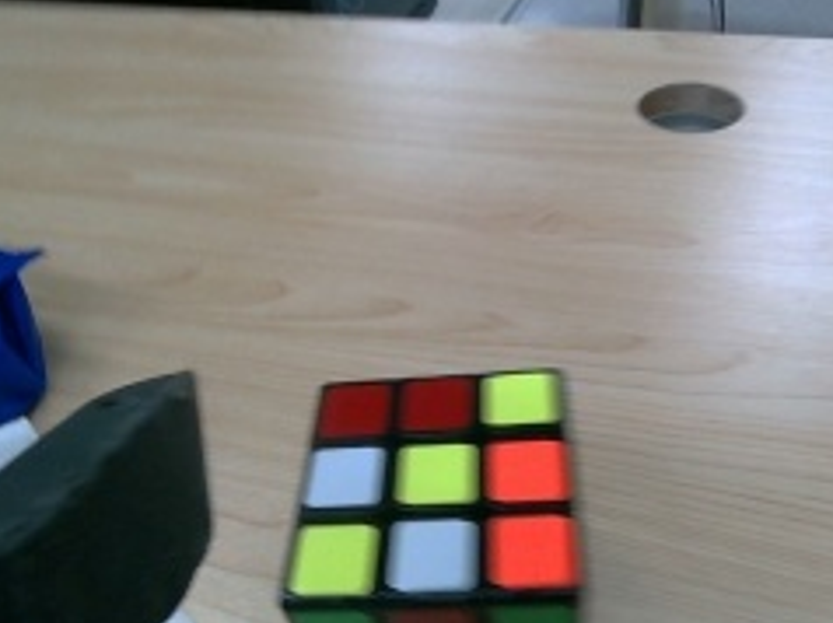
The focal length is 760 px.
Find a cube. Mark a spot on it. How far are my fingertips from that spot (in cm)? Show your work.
Where the fingertips would meet: pixel (548, 401), depth ≈ 11.2 cm
Cube: pixel (439, 530), depth ≈ 14.4 cm
Forward = object depth − fingertip depth = 14.4 − 11.2 = 3.2 cm
Right of the fingertips ≈ -1.8 cm
Down from the fingertips ≈ 2.6 cm
Total distance = √(forward² + right² + down²) = √(3.2² + (-1.8)² + 2.6²) = 4.5 cm
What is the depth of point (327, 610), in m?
0.137
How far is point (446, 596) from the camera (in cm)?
13.5
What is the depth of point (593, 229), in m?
0.299
